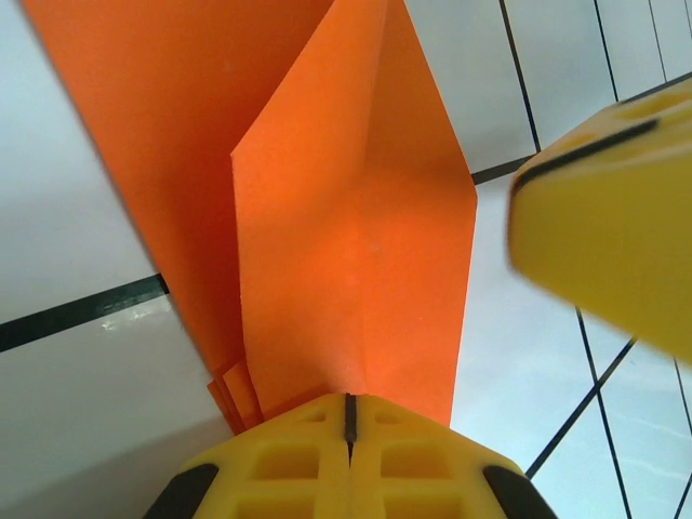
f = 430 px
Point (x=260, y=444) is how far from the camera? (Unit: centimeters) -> ~7.1cm
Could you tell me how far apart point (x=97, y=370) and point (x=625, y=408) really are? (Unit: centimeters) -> ~22.0cm
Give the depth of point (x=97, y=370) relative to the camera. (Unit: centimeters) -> ~7.1cm
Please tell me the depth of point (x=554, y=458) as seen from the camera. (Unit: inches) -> ~6.1in
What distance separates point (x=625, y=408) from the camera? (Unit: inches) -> ~7.8in
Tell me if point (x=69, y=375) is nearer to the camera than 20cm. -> yes
